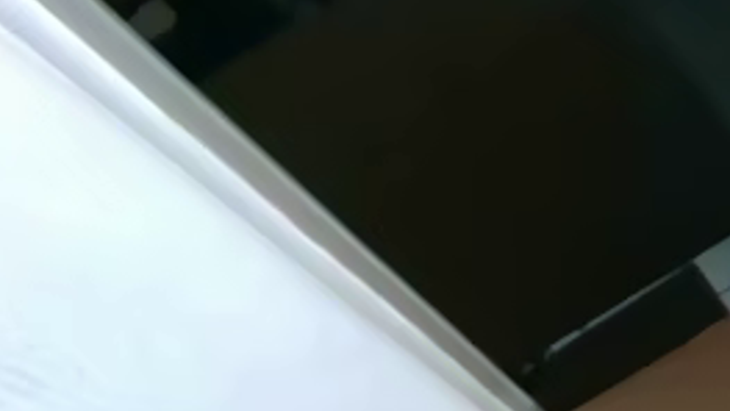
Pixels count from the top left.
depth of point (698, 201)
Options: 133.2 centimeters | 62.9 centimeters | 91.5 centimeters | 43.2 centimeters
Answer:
91.5 centimeters
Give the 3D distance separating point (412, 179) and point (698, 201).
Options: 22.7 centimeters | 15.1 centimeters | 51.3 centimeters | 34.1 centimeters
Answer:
34.1 centimeters
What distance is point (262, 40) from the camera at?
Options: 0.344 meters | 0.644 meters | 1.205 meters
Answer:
0.644 meters
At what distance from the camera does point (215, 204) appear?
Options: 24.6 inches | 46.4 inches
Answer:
24.6 inches
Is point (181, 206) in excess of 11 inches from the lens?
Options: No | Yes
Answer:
Yes
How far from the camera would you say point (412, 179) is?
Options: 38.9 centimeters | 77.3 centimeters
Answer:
77.3 centimeters
